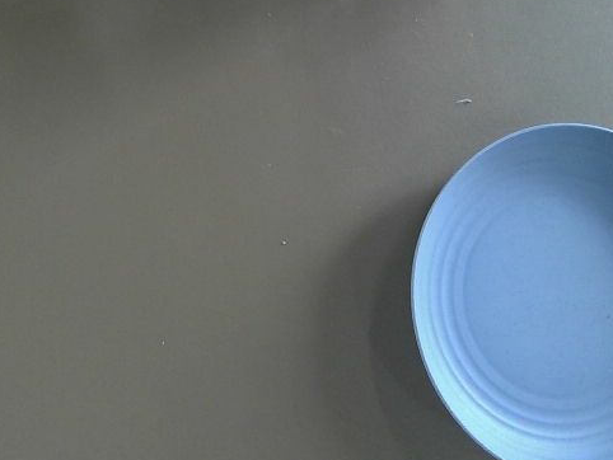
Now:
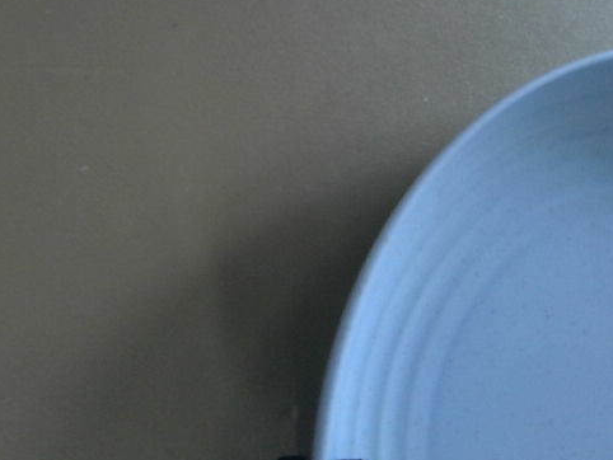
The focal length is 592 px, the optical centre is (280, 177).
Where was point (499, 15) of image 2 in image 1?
[520, 130]
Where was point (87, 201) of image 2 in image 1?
[360, 220]
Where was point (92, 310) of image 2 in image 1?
[366, 264]
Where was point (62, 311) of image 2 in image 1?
[355, 264]
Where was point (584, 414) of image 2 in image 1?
[578, 302]
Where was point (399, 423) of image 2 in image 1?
[496, 306]
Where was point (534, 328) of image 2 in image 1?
[551, 265]
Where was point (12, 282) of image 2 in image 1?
[335, 253]
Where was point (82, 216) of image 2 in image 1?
[358, 226]
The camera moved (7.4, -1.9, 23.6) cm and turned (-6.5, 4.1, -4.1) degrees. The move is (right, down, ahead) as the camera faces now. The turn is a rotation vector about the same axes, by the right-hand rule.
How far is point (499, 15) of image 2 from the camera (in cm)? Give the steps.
Match in image 1: (520, 130)
Lens distortion: small
With the camera's turn undone = (520, 130) rotated by (6.5, -4.1, 4.1) degrees = (480, 79)
Disparity in y = 79 − 15 = 64 px
Pixels from centre = 79 − 177 = -98 px
Depth = (focal length × move down − pixels from centre × move ahead) ÷ disparity = (592 × (-1.9) − (-98) × 23.6) ÷ 64 = (-1124.8 − (-2312.8)) ÷ 64 = 1188 ÷ 64 = 18.6 cm
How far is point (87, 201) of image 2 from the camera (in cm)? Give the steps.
Match in image 1: (360, 220)
Lens distortion: small
With the camera's turn undone = (360, 220) rotated by (6.5, -4.1, 4.1) degrees = (316, 157)
Disparity in x = 316 − 87 = 229 px
Pixels from centre = 316 − 280 = 36 px
Depth = (focal length × move right − pixels from centre × move ahead) ÷ disparity = (592 × 7.4 − 36 × 23.6) ÷ 229 = (4380.8 − 849.6) ÷ 229 = 3531.2 ÷ 229 = 15.4 cm
